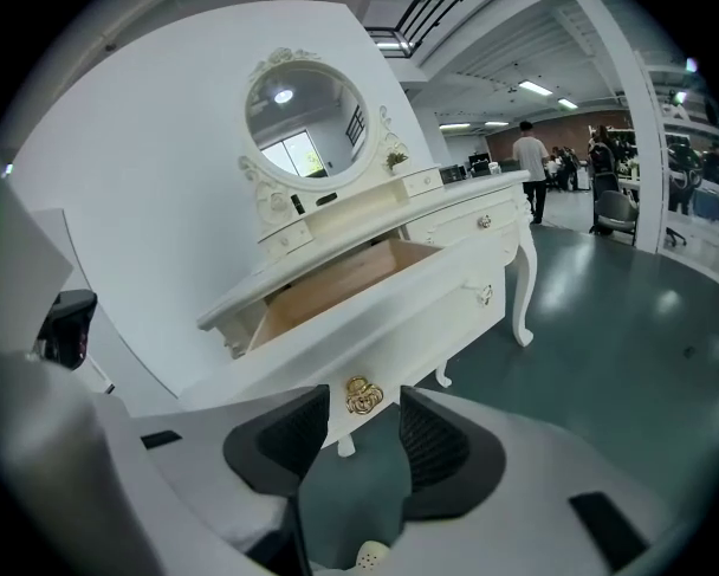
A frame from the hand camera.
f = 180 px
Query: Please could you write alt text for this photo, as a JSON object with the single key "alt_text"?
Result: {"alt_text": "Wrist-camera view of a gripper in front of an ornate white dressing table with an open drawer, with people in a workspace behind."}
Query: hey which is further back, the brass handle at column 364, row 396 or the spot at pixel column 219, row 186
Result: the spot at pixel column 219, row 186
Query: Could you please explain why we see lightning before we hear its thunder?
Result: Light travels through air much faster than sound does.
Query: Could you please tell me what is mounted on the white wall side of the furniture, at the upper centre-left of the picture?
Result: An oval mirror
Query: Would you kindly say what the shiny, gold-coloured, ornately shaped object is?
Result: A drawer knob
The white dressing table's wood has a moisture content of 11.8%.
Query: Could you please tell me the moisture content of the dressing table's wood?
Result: 11.8%
